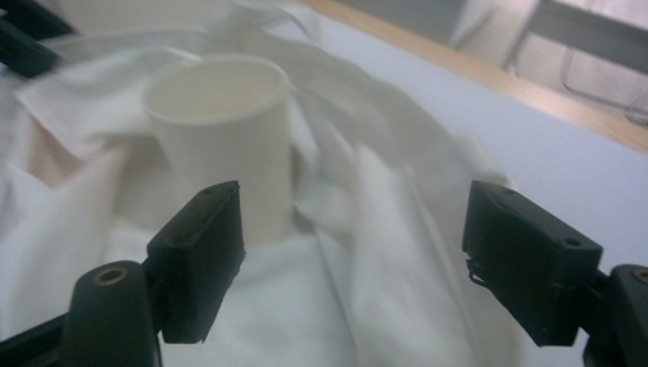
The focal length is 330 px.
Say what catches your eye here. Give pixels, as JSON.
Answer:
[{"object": "cup", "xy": [226, 130]}]

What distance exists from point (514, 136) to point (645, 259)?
142mm

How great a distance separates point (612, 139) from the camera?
37.8cm

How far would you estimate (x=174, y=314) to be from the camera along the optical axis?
0.068 meters

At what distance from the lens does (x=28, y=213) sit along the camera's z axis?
16.2 centimetres

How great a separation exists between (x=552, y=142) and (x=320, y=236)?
0.269 m

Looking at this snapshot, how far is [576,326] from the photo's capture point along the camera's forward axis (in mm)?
69

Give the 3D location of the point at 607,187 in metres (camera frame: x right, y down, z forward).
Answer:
(0.256, 0.004, 0.297)

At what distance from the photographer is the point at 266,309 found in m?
0.192

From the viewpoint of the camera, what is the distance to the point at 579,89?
1.597 m

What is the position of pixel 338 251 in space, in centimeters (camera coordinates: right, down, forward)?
(0.9, 4.3, 21.0)

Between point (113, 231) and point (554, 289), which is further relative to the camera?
point (113, 231)

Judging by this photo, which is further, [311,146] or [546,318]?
[311,146]

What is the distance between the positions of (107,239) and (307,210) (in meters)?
0.122

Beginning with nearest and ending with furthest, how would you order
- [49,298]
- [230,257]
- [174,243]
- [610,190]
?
[174,243]
[230,257]
[49,298]
[610,190]

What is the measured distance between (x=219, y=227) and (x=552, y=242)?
73 millimetres

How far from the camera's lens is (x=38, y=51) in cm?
19.9

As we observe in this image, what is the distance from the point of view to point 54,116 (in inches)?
7.73
